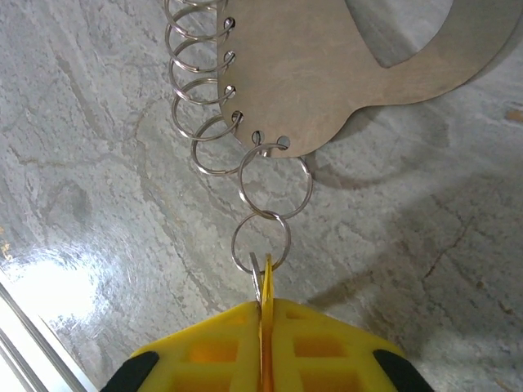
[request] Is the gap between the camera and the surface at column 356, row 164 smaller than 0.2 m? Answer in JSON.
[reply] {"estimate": true}
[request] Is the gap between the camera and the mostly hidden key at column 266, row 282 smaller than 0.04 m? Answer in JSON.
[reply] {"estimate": false}
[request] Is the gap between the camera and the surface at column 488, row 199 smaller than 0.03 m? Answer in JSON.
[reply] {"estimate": false}
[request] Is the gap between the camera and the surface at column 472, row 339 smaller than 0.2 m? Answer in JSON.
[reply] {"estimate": true}
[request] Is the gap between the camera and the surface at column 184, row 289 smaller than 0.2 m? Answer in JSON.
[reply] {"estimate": true}
